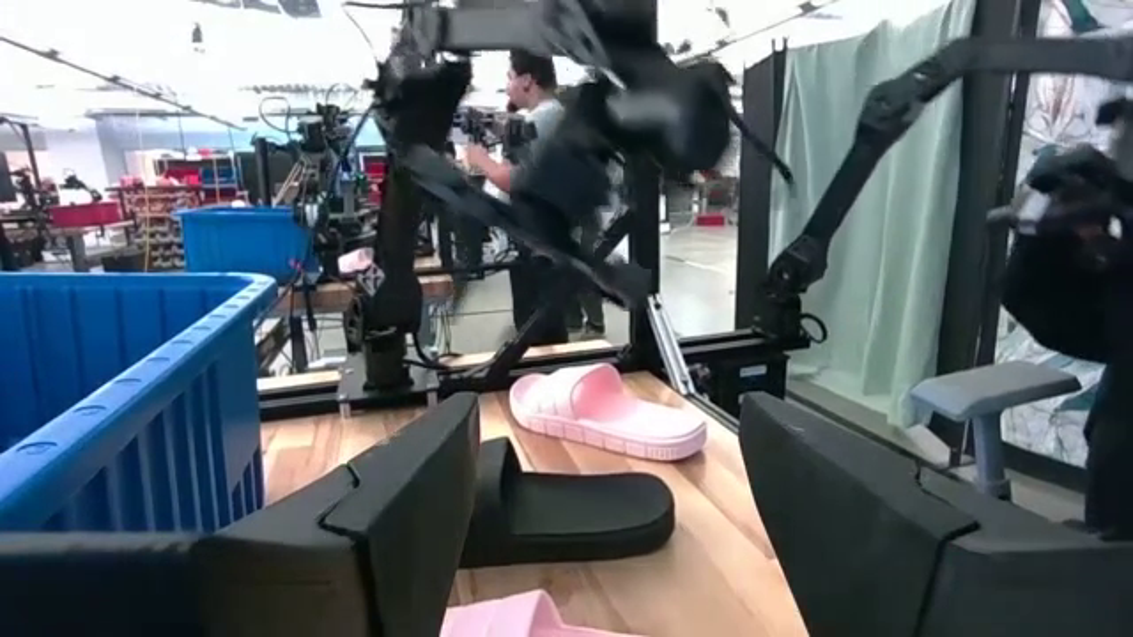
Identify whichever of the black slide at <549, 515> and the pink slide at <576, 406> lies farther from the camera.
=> The pink slide
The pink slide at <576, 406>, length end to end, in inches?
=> 8.7 inches
